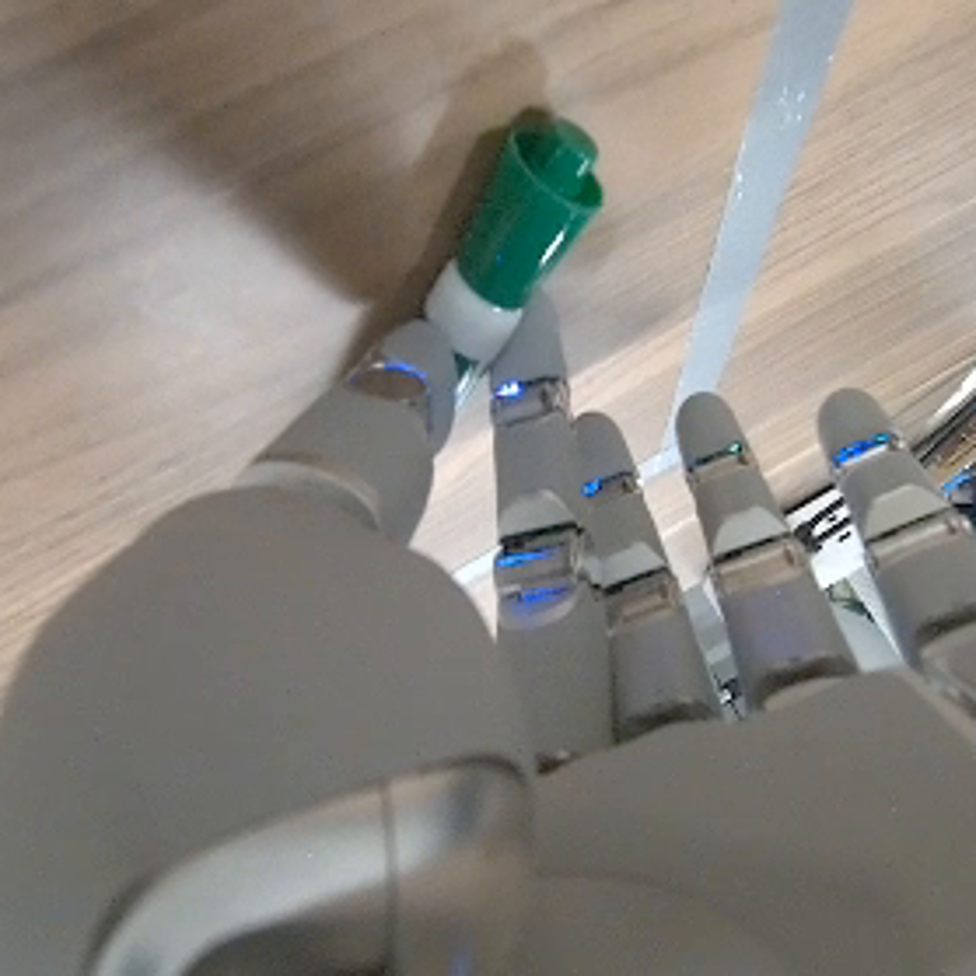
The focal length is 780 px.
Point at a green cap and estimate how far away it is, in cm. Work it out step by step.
Position in the image: (540, 197)
Edge pixels: (486, 193), (575, 233)
Apparent size = sqrt((575 - 486)^2 + (233 - 193)^2) = 98 px
Actual size ≈ 1.6 cm
Depth = focal length * actual size / apparent size = 780 * 1.6 / 98 = 12.7 cm
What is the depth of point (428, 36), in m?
0.108
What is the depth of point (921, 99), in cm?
18.3
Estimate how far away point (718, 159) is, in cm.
16.4
